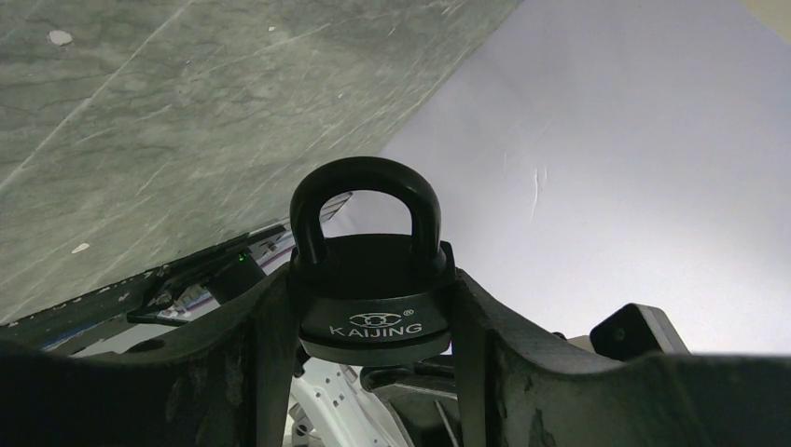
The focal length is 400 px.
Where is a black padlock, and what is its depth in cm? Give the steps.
Pixel: (371, 281)
Edges: (291, 261), (453, 261)
Size in the image = 453 - 291 = 162 px
Real size ≈ 5.1 cm
Distance from the camera = focal length · real size / size in the image = 400 · 5.1 / 162 = 12.6 cm
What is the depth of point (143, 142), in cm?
21.2
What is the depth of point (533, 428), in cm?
6.1
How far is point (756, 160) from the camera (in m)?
0.511
